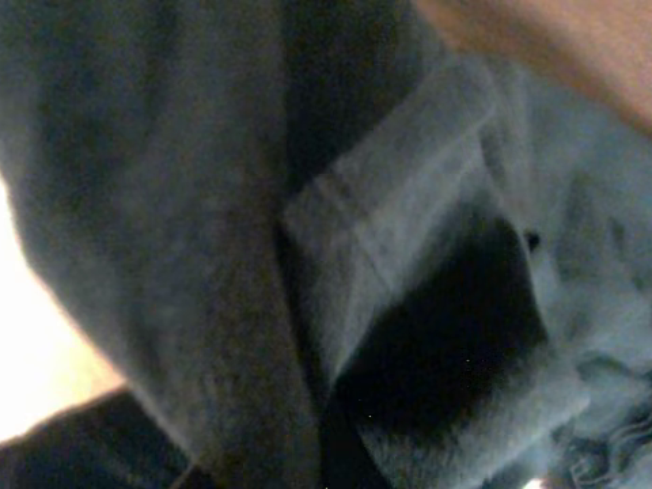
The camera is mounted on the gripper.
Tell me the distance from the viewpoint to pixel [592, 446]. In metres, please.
The depth is 0.259 metres.
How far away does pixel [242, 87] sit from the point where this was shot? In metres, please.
0.158 metres or so.
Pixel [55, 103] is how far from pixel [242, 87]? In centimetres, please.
roughly 6.8 centimetres
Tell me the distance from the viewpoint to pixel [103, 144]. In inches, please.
Roughly 6.1 inches.
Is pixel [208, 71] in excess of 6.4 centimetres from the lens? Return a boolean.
True
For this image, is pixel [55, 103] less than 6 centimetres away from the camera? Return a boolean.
False
